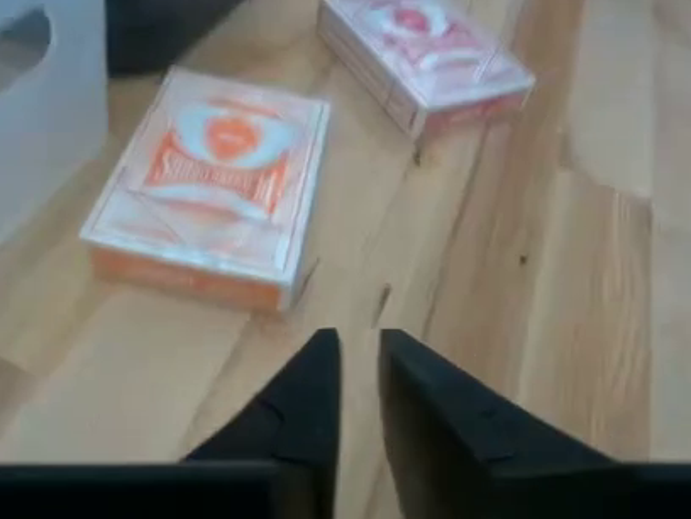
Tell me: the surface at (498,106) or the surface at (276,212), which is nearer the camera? Going with the surface at (276,212).
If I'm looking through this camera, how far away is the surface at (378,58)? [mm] Somewhere near 243 millimetres.
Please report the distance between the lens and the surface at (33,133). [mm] Close to 164 millimetres.
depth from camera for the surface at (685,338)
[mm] 204 millimetres.
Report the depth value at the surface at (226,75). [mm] Maybe 246 millimetres.
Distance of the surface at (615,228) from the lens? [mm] 232 millimetres from the camera.
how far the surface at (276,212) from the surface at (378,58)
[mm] My estimate is 105 millimetres.
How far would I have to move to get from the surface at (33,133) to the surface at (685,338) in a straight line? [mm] I'd say 233 millimetres.
